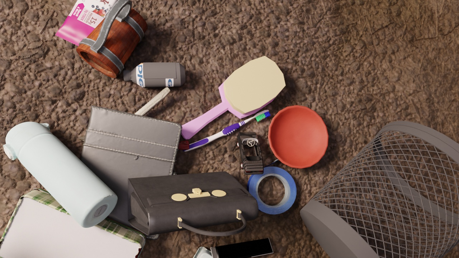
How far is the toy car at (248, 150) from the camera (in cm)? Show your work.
Edges: (246, 132), (254, 174)
Physical size parallel to the image plane ≈ 8.0 cm
Size in pixels = sqrt((254 - 246)^2 + (174 - 132)^2) = 43 px
Focal length ≈ 330 px
Depth = focal length * physical size / size in pixels = 330 * 8.0 / 43 = 61.4 cm
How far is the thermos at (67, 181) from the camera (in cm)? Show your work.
Edges: (13, 127), (105, 218)
Physical size parallel to the image plane ≈ 20.6 cm
Size in pixels = sqrt((105 - 13)^2 + (218 - 127)^2) = 129 px
Depth = focal length * physical size / size in pixels = 330 * 20.6 / 129 = 52.7 cm
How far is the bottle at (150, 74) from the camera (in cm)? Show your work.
Edges: (123, 74), (185, 74)
Physical size parallel to the image plane ≈ 11.5 cm
Size in pixels = 185 - 123 = 62 px
Depth = focal length * physical size / size in pixels = 330 * 11.5 / 62 = 61.2 cm
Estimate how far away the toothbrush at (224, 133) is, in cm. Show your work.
Edges: (179, 148), (270, 114)
Physical size parallel to the image plane ≈ 18.8 cm
Size in pixels = sqrt((270 - 179)^2 + (148 - 114)^2) = 97 px
Depth = focal length * physical size / size in pixels = 330 * 18.8 / 97 = 64.0 cm
